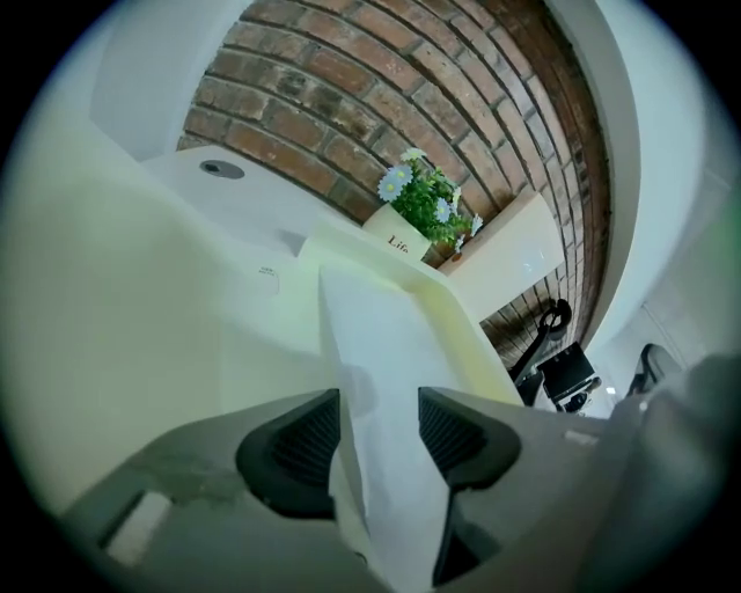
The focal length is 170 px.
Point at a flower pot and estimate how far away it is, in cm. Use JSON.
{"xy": [387, 222], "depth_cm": 26.4}
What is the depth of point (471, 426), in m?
0.063
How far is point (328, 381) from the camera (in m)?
0.107
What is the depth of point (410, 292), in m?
0.232
